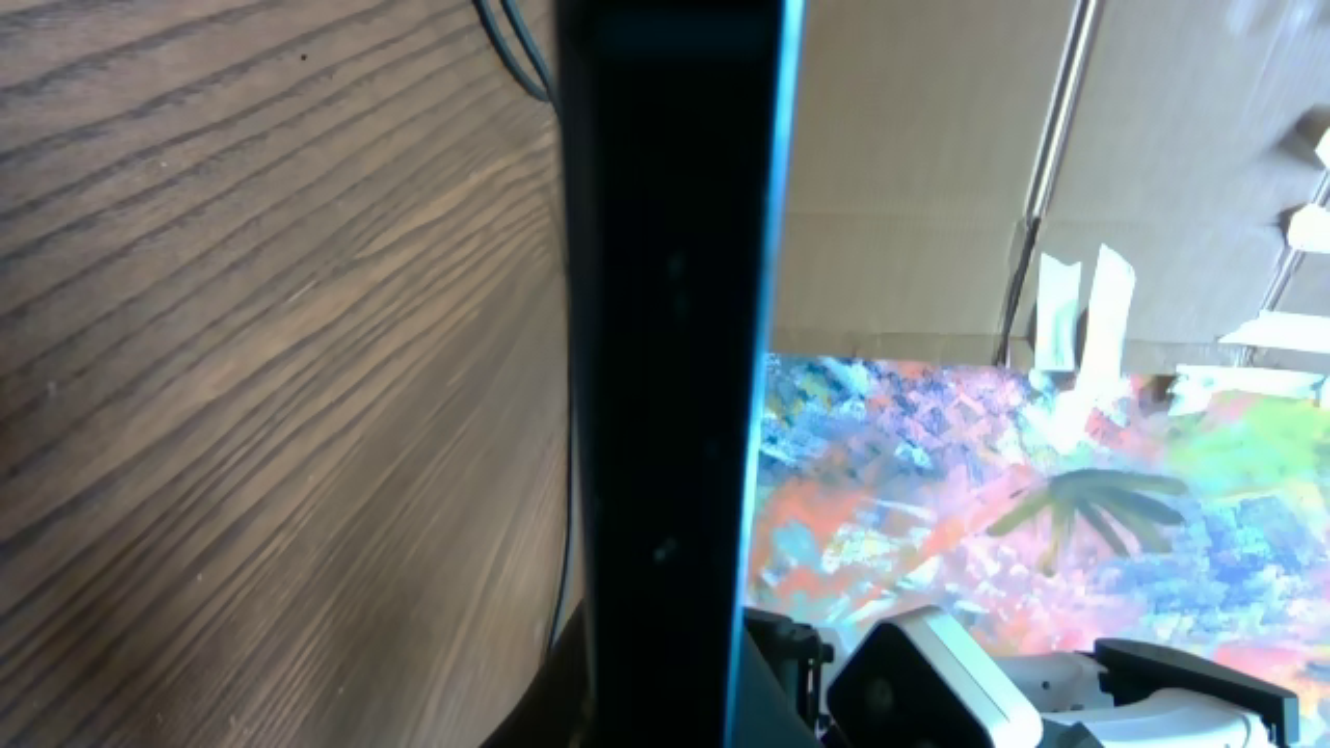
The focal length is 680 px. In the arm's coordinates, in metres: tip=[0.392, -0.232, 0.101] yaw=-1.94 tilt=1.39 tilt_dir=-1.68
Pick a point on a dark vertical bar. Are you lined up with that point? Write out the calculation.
Dark vertical bar: at (666, 312)
Spot straight below the gripper: (9, 540)
Error right in the picture ≈ -0.040 m (measured in the arm's xy plane; from this camera angle, the point appears right of the landing spot)
Error up in the picture ≈ 0.047 m
Picture right, in the arm's axes = (cos(yaw), sin(yaw)) = (cos(-1.94), sin(-1.94)) = (-0.361, -0.933)
Picture up, in the arm's axes = (-sin(yaw), cos(yaw)) = (0.933, -0.361)
Move = error right × picture right + error up × picture up = -0.040 × (-0.361, -0.933) + 0.047 × (0.933, -0.361) = (0.058, 0.020) m
New position = tip + move = (0.392, -0.232) + (0.058, 0.020) = (0.450, -0.212) m
Length of the move = √(0.058² + 0.020²) = 0.061 m
Lined up (within 0.02 m)? 0.061 ≥ 0.02, so no
